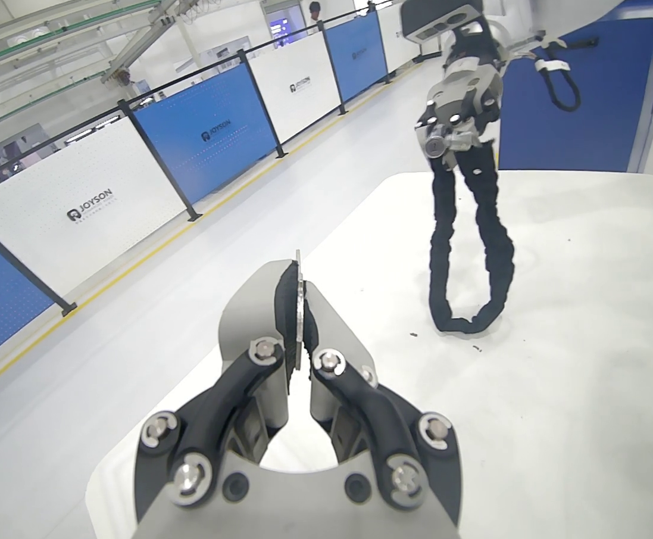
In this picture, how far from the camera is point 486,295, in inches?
17.6 in
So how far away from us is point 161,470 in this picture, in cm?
5.9 cm
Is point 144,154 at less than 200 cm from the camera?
no
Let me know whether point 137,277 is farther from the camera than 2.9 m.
no
